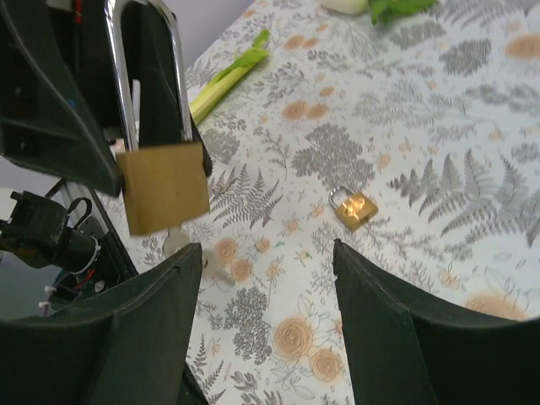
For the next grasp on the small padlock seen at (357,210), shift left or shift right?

Right!

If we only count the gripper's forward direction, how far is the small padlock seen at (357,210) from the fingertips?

5.6 inches forward.

